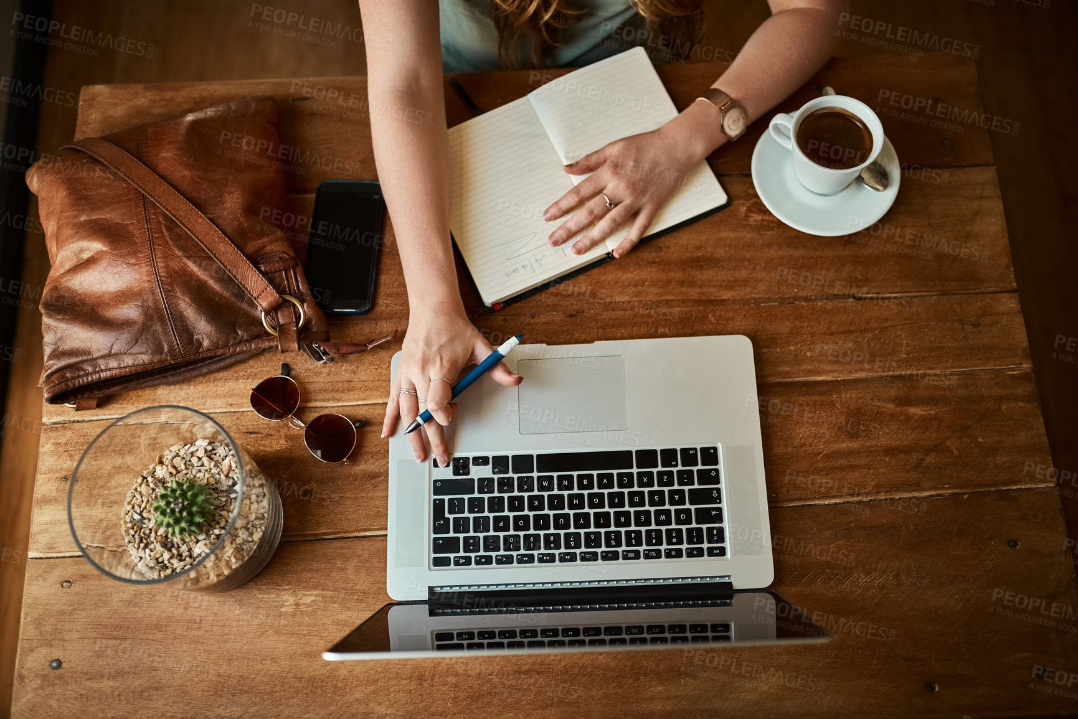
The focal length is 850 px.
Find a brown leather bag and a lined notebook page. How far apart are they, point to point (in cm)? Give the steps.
Brown leather bag: pixel (168, 256), depth ≈ 78.6 cm
Lined notebook page: pixel (508, 202), depth ≈ 86.5 cm
Offset across the image ≈ 32.0 cm
Depth offset = 86.5 - 78.6 = 7.9 cm
Distance = √(offset across the image² + depth offset²) = √(32.0² + 7.9²) = 33.0 cm
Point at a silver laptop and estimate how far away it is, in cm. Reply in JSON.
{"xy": [591, 477], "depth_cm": 78.7}
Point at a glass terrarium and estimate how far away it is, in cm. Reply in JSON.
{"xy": [174, 502], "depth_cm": 71.8}
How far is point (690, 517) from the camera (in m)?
0.78
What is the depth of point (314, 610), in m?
0.78
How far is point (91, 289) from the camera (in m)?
0.79
